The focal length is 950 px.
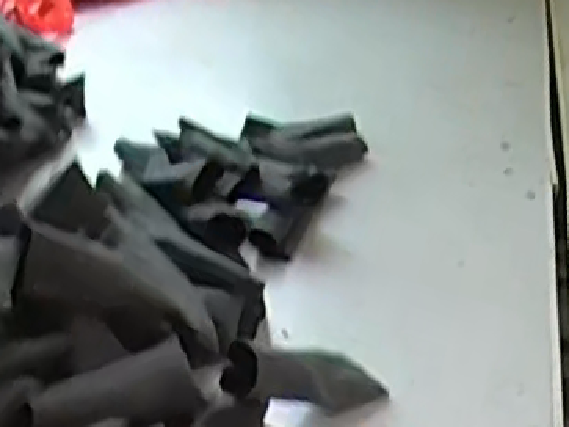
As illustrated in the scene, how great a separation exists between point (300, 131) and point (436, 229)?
0.515 feet

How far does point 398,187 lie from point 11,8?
1.859 ft

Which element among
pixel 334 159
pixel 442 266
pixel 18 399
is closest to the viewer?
pixel 18 399

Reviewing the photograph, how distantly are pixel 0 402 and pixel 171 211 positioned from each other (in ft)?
0.890

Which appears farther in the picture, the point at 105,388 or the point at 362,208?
the point at 362,208

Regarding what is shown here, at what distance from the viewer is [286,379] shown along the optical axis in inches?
20.59

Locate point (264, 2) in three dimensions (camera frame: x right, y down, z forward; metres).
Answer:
(-0.024, -0.250, 1.122)

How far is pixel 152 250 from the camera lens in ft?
1.953

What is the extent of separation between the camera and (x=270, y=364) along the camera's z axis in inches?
20.37

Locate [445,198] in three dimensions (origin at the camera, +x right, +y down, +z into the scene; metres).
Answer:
(0.124, -0.011, 0.725)

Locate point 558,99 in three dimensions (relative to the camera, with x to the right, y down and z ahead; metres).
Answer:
(0.233, -0.096, 0.793)

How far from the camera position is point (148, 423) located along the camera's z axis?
0.483 meters

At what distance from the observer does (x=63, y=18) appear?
1.117 m

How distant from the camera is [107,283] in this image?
1.670 feet

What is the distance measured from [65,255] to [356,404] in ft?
0.592

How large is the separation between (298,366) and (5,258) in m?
0.165

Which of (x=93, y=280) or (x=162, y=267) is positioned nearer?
(x=93, y=280)

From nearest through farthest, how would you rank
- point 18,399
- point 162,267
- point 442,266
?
point 18,399, point 162,267, point 442,266

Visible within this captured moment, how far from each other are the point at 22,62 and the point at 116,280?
0.441 metres

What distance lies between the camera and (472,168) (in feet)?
2.486

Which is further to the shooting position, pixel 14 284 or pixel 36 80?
pixel 36 80

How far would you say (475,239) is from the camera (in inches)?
26.86

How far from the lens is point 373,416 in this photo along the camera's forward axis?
1.767ft
